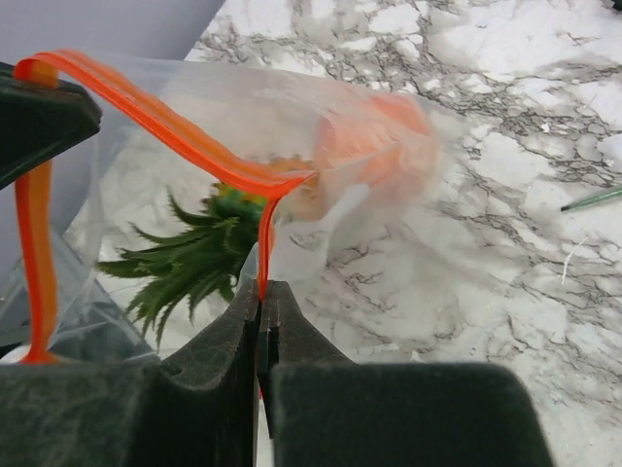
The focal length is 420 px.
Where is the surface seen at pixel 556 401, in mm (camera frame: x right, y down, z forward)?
(175, 120, 308)

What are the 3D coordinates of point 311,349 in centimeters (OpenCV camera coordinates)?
(0.0, 2.3, 8.4)

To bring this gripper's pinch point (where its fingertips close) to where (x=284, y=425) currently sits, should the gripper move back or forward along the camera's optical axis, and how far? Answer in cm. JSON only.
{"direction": "back", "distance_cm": 11.8}

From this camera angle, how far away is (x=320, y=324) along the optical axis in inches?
15.50

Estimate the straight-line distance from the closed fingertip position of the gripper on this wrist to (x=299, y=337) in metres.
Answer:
0.059

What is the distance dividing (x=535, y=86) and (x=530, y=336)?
0.217m

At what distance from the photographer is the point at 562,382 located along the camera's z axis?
310mm

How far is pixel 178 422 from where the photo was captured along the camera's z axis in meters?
0.036

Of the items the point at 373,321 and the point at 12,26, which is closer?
the point at 373,321

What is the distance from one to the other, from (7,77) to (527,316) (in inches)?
13.79

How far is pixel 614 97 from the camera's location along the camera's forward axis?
35.2 centimetres

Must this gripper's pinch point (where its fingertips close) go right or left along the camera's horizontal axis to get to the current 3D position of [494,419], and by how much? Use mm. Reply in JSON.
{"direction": "right", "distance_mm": 30}

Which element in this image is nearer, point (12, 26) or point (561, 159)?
point (561, 159)

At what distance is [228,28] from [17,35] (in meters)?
0.254

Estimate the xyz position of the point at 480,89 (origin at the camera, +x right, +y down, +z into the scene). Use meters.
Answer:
(0.157, -0.133, 0.400)

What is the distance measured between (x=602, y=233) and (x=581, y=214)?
1.9cm

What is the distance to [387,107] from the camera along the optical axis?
16.49 inches

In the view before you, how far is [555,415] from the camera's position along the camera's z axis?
305 millimetres

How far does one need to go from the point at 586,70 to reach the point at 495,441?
42.9 centimetres

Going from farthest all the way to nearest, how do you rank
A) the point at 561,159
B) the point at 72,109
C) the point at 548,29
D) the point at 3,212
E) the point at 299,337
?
the point at 3,212, the point at 548,29, the point at 561,159, the point at 72,109, the point at 299,337

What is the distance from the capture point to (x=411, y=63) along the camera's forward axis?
437 mm

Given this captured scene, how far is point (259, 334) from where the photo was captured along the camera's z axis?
95mm

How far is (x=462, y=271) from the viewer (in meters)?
0.359

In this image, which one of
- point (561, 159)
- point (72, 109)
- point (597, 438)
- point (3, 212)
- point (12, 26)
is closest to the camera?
point (72, 109)

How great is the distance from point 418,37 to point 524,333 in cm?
30.7

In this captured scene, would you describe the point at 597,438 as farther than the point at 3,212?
No

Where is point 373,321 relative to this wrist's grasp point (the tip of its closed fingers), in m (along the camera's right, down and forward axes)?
(0.071, 0.058, 0.227)
